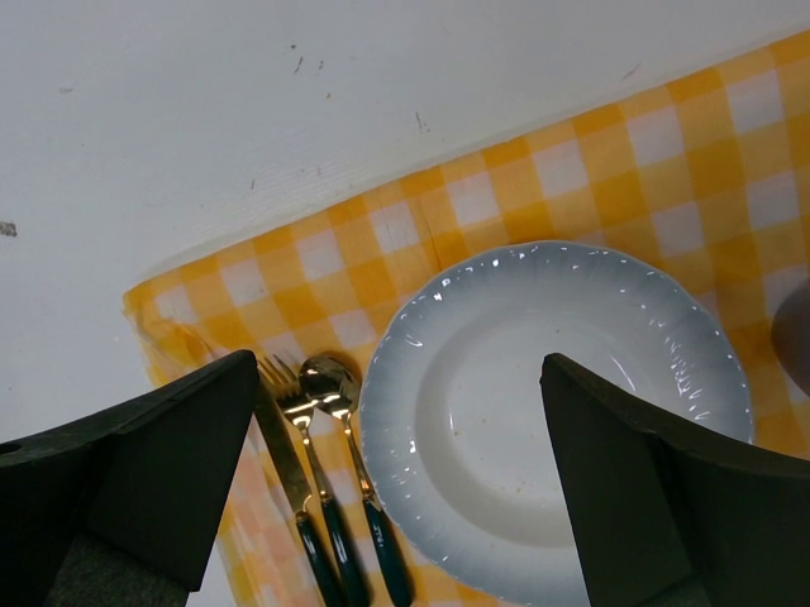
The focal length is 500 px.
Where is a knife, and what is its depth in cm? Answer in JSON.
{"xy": [280, 445], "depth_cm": 33.6}
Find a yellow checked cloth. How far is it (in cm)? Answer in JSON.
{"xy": [685, 176], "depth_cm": 26.4}
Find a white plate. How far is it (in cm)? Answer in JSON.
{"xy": [457, 448], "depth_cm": 30.8}
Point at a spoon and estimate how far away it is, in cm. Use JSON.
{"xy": [327, 380], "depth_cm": 30.4}
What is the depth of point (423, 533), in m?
0.29
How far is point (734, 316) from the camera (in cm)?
27.7
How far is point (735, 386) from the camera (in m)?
0.25
